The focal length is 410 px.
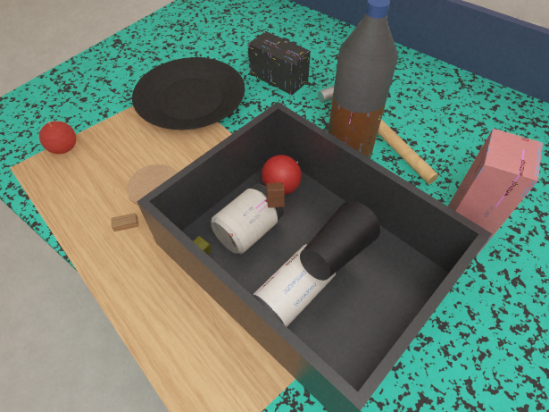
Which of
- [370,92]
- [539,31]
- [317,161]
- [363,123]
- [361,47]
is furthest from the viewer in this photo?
[539,31]

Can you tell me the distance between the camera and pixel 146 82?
91.3 centimetres

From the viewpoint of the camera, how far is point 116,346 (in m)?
1.33

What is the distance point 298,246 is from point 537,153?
0.36m

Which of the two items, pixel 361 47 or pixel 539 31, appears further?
pixel 539 31

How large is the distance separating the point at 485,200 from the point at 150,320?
20.31 inches

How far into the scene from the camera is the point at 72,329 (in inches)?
53.53

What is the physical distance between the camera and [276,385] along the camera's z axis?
554mm

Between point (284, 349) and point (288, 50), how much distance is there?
634 millimetres

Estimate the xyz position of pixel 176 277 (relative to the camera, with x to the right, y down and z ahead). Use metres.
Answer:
(-0.157, 0.114, 0.650)

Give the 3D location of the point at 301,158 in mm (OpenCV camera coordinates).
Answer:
(50, -87, 750)

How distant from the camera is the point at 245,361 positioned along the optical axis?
57.3 centimetres

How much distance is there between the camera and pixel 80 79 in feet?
3.12

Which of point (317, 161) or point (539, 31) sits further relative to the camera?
point (539, 31)

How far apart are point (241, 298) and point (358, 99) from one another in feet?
1.15

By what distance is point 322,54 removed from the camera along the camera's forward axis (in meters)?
1.00

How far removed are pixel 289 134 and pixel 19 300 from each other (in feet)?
4.07

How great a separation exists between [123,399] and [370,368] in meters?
0.96

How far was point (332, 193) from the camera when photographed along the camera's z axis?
744 mm

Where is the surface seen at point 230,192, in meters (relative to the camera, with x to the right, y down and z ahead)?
(-0.080, -0.025, 0.746)

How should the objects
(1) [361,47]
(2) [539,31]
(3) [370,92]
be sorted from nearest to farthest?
(1) [361,47]
(3) [370,92]
(2) [539,31]

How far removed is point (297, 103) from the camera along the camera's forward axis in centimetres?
89.6
